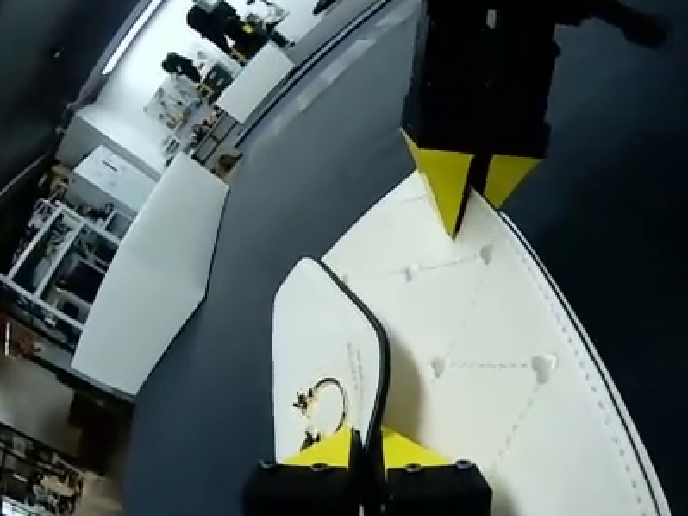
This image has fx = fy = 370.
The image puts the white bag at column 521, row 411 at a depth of 0.09 meters.
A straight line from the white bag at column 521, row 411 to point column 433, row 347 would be 0.04 meters long.
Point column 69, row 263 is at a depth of 2.92 meters.
